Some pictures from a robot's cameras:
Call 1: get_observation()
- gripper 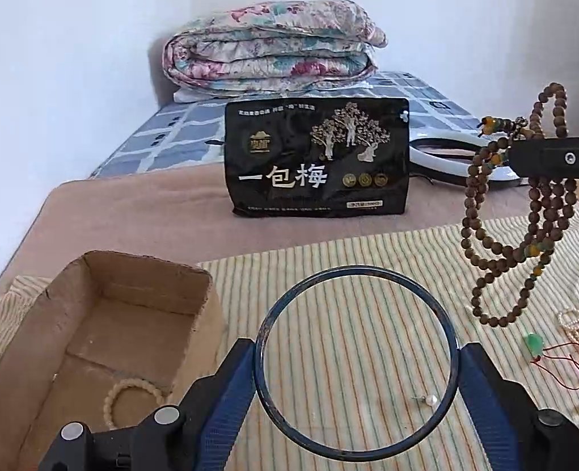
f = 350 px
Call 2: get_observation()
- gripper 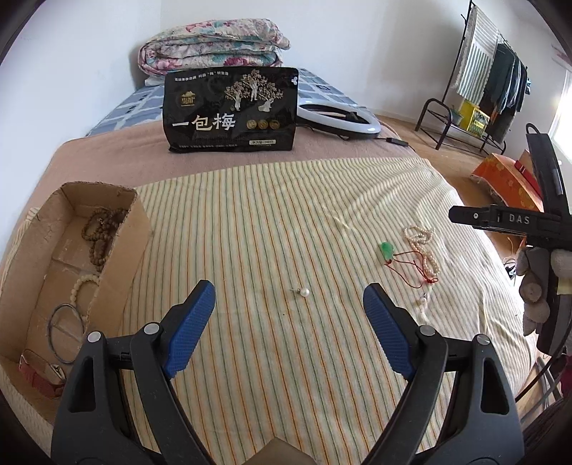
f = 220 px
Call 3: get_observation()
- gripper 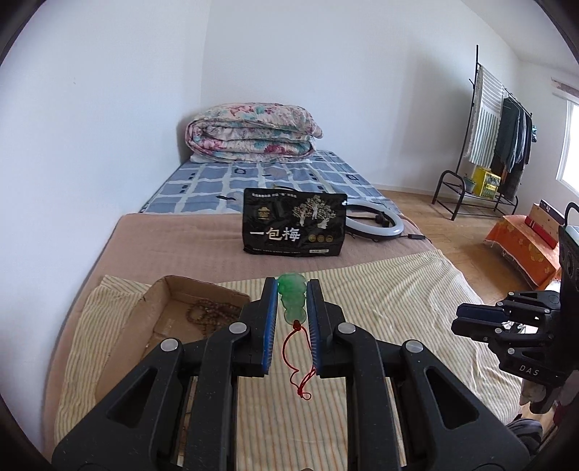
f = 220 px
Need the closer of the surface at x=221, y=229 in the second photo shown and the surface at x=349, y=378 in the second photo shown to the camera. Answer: The surface at x=349, y=378 in the second photo shown.
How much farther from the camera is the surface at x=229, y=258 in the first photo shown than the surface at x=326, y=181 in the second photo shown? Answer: 58 millimetres.
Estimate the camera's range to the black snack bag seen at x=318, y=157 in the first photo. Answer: ~440 millimetres.
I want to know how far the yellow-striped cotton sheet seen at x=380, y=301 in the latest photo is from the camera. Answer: ~419 millimetres.
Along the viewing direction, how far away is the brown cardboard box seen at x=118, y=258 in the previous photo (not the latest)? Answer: ~155 millimetres.
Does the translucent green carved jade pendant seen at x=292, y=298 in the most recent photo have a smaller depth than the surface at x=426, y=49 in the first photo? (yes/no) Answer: Yes.
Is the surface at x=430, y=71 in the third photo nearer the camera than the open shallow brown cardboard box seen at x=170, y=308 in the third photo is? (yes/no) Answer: No.
